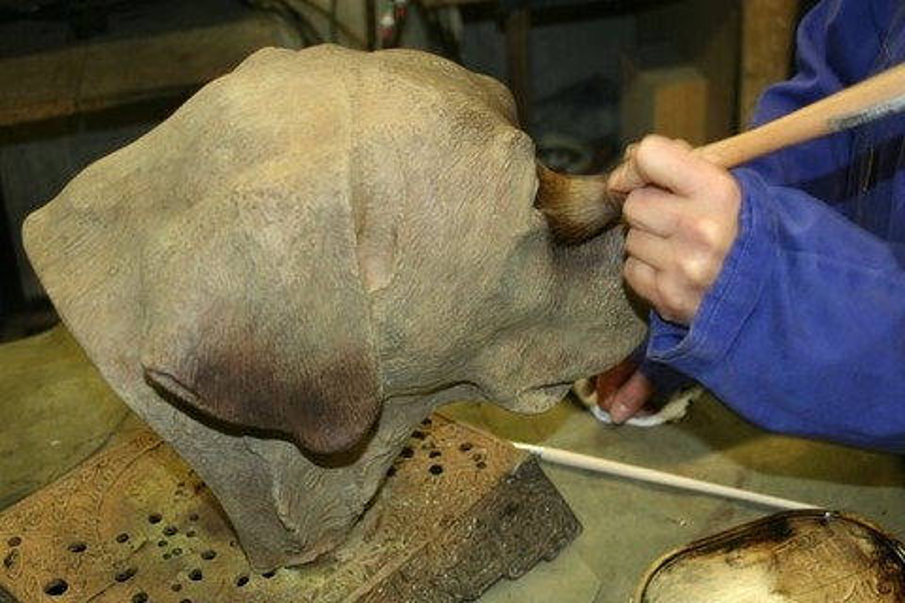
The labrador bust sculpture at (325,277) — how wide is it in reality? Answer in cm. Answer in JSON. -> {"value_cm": 21.2}
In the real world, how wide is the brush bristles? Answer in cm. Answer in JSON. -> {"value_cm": 3.6}
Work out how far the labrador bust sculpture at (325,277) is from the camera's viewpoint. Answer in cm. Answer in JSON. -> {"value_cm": 77.0}
